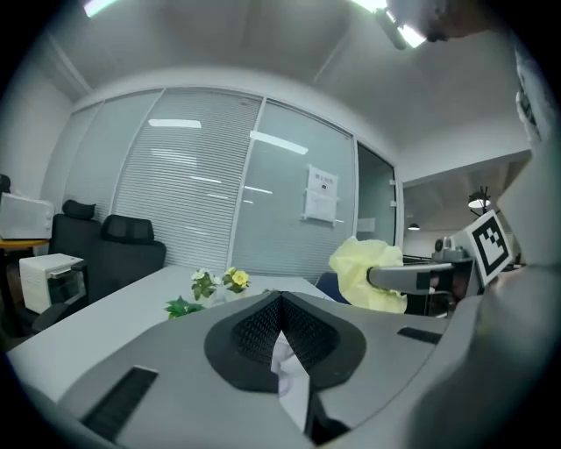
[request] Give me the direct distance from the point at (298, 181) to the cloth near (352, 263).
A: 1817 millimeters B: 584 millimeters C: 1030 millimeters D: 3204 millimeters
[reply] C
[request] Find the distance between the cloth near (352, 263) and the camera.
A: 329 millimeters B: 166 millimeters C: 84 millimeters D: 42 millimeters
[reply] B
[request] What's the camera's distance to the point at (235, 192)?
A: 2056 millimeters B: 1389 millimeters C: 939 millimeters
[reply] C
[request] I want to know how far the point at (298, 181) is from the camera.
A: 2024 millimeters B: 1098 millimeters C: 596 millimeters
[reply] B
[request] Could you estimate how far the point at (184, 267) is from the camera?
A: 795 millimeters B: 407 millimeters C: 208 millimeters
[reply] A
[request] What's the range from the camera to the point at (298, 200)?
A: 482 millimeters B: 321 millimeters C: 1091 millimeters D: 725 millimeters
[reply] C
